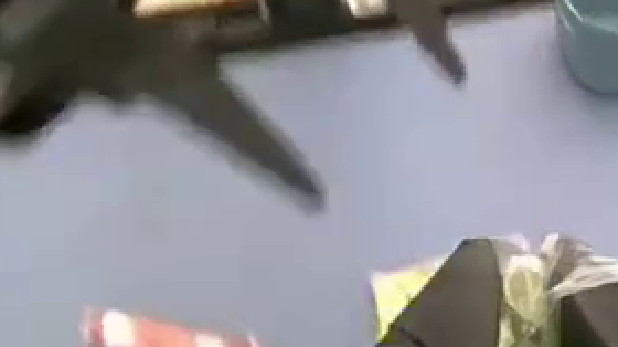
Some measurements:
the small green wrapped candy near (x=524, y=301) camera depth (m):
0.089
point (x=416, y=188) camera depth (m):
0.403
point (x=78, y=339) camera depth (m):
0.368
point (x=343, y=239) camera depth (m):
0.384
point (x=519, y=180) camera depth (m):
0.394
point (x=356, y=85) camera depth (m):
0.491
